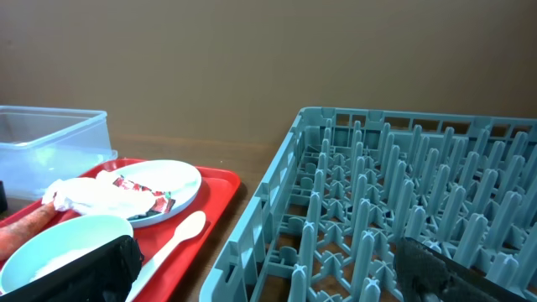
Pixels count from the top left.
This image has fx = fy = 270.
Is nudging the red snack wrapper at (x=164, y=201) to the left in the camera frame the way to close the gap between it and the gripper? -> no
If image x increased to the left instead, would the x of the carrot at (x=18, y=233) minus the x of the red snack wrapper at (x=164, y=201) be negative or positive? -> positive
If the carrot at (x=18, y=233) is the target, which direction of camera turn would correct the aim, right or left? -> left
